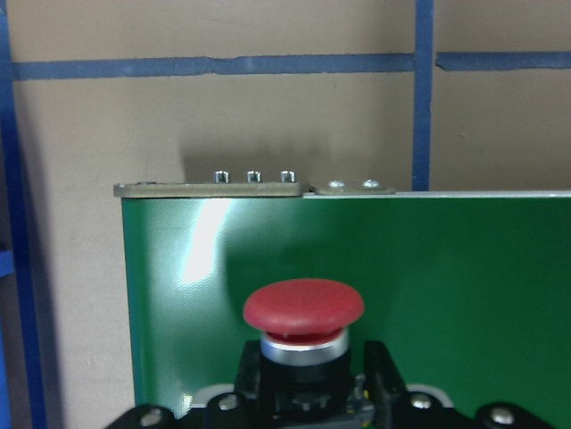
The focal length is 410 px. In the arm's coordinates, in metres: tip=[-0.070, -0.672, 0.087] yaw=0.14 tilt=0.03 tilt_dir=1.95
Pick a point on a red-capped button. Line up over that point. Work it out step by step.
Red-capped button: pixel (300, 307)
Going straight down, the gripper lands at: (319, 364)
Gap right in the image: about -0.007 m
Gap up in the image: about 0.026 m
Image right, in the arm's axes = (cos(yaw), sin(yaw)) = (cos(0.14), sin(0.14)) = (0.990, 0.140)
Image up, in the arm's axes = (-sin(yaw), cos(yaw)) = (-0.140, 0.990)
Move = gap right * image right + gap up * image up = -0.007 * (0.990, 0.140) + 0.026 * (-0.140, 0.990) = (-0.011, 0.025) m
Goal = tip + move = (-0.070, -0.672) + (-0.011, 0.025) = (-0.081, -0.647) m
Distance to move = sqrt((-0.011)^2 + 0.025^2) = 0.027 m
Lined up before the move (within 0.02 m)? 0.027 >= 0.02, so no
